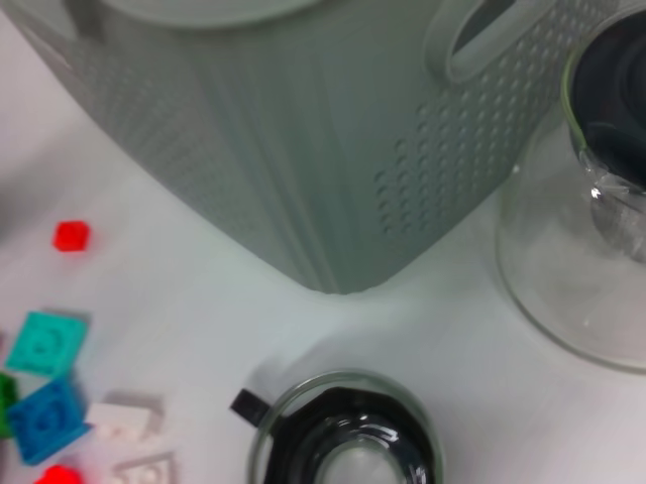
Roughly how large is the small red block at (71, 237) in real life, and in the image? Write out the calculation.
Real size: about 1.9 cm
Edges: (71, 221), (71, 251)
Size in the image = 251 - 221 = 30 px
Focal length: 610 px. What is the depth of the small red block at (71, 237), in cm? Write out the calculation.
Distance from the camera = focal length * real size / size in the image = 610 * 1.9 / 30 = 38.6 cm
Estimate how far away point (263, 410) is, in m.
0.285
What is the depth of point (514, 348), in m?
0.287
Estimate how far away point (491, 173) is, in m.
0.303
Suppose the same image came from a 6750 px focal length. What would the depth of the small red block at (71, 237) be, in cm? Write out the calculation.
Distance from the camera = focal length * real size / size in the image = 6750 * 1.9 / 30 = 427.5 cm
